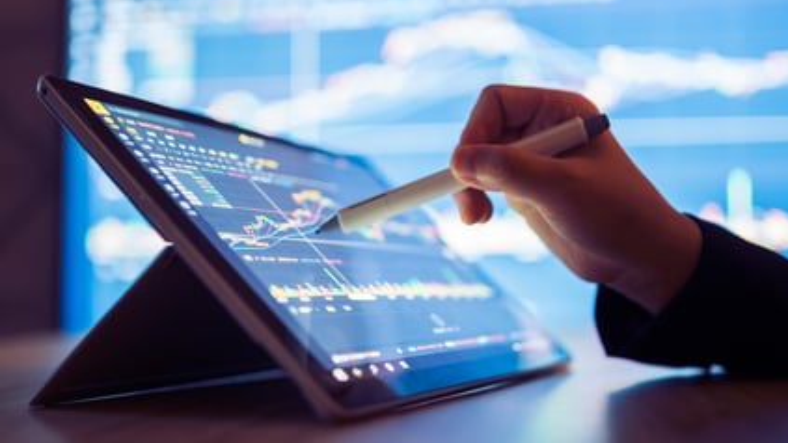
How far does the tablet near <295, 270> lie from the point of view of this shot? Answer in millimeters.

approx. 589 mm

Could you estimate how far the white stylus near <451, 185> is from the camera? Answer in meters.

approx. 0.621 m

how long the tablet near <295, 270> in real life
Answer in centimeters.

approx. 25.3 cm

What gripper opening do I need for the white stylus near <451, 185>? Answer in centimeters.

approx. 0.9 cm

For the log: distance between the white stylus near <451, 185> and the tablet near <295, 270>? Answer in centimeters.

approx. 8.2 cm

